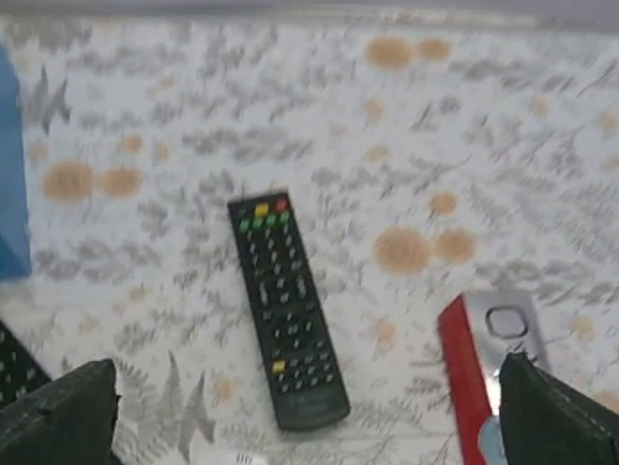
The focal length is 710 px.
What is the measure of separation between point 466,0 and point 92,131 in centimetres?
35.4

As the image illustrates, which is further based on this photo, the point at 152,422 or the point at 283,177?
the point at 283,177

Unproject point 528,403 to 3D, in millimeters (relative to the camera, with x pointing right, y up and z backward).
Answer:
(41, -32, -128)

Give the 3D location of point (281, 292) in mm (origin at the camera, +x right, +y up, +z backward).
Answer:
(-19, -41, -477)

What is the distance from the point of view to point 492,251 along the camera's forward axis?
51.9cm

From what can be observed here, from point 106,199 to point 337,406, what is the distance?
24.7cm

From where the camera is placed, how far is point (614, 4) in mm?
654

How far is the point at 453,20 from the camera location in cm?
65.2

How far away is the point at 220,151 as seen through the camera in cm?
56.8

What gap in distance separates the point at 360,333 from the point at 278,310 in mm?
60

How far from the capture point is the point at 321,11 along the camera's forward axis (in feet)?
2.16

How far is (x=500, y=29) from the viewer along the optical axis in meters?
0.65

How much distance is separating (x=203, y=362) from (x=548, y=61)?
0.40m

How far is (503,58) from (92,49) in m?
0.36

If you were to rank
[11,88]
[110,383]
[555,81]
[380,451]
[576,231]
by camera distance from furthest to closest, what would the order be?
1. [555,81]
2. [11,88]
3. [576,231]
4. [380,451]
5. [110,383]

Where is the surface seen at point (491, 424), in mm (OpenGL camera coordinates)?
(108, -115, -410)

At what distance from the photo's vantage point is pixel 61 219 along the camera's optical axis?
53.3cm

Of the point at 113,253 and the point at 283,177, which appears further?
the point at 283,177

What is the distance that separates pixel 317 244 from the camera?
521 millimetres

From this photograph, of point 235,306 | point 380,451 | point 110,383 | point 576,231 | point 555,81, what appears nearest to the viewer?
point 110,383

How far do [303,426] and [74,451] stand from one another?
12.35 inches

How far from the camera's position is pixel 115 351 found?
47.4 centimetres

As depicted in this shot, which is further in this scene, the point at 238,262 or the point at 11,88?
the point at 11,88
